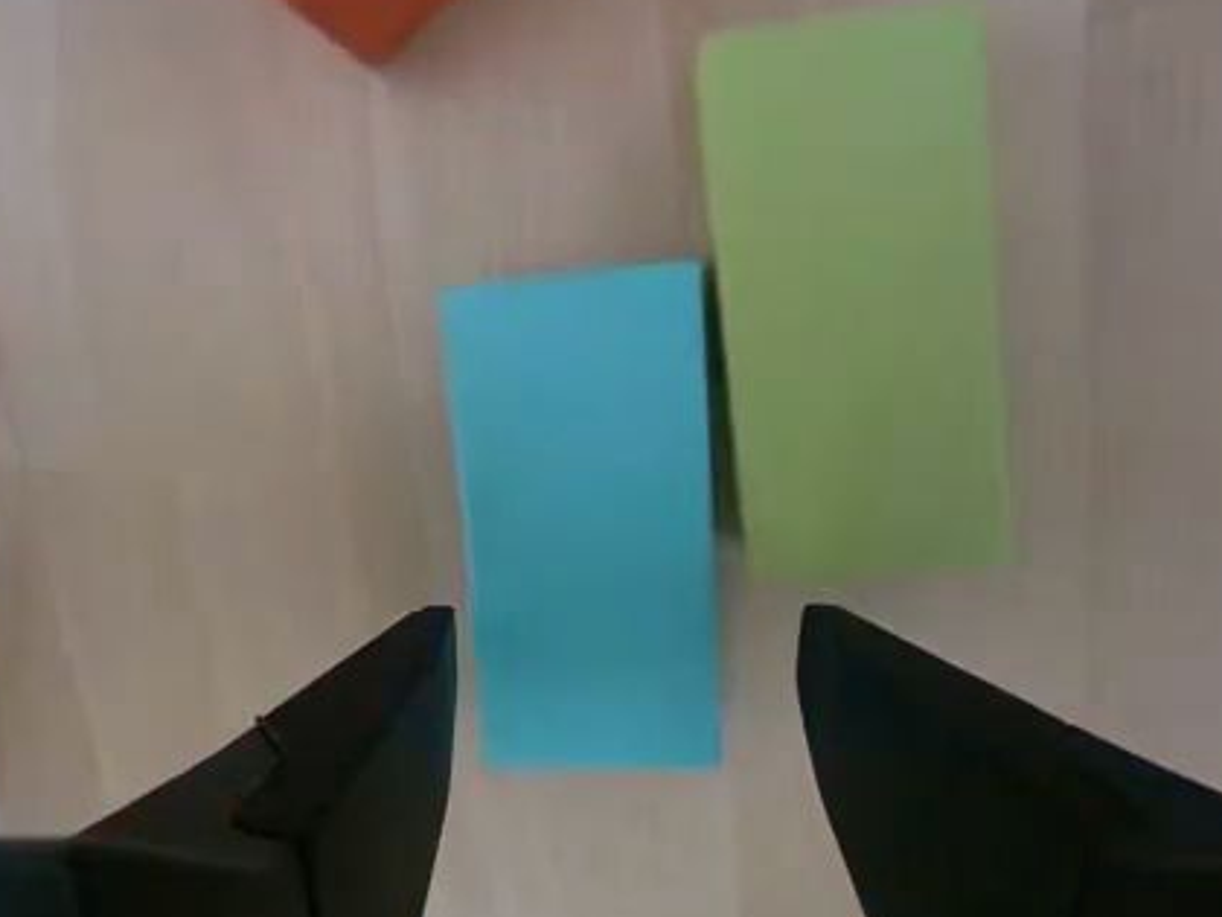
Q: How much jaw opening does the block near (848, 152) require in centimetres?
A: 2.9cm
Q: What's the depth of the block near (848, 152) in this frame in centimetres?
A: Looks like 10.1cm.
Q: What's the real length of the block near (848, 152), longest dimension in centimetres?
A: I'd guess 6.1cm.
